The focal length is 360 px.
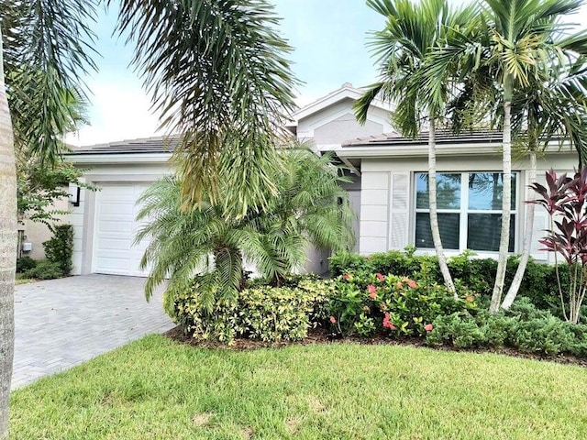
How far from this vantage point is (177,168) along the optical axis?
183 inches

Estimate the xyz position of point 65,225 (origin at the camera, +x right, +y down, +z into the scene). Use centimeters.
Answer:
(-693, 15, 1109)

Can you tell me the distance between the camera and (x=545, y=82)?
18.4 feet

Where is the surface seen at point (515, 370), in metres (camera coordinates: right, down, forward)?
(2.48, 1.68, 4.07)

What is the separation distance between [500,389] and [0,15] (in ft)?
20.7

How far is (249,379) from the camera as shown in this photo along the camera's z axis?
3.87 metres

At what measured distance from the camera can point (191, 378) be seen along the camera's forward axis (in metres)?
3.93

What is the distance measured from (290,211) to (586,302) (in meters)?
5.37

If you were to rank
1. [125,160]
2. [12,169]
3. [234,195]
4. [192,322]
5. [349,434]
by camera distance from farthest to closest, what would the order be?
1. [125,160]
2. [192,322]
3. [234,195]
4. [349,434]
5. [12,169]

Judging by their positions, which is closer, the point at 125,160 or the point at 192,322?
the point at 192,322

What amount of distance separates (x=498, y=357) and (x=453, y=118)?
403cm

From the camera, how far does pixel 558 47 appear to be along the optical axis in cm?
499

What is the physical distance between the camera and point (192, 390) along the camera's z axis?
3648 millimetres

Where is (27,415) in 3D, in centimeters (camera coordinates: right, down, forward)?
(-228, 168, 312)

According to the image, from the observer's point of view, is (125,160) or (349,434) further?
(125,160)

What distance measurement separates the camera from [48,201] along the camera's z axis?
32.9ft

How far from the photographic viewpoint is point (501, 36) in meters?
5.18

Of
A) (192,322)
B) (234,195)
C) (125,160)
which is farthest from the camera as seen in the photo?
(125,160)

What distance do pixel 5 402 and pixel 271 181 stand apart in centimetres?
275

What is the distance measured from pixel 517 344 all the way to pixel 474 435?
258 cm

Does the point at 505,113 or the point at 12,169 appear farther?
the point at 505,113

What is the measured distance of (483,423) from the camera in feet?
9.84

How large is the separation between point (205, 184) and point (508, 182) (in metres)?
4.43
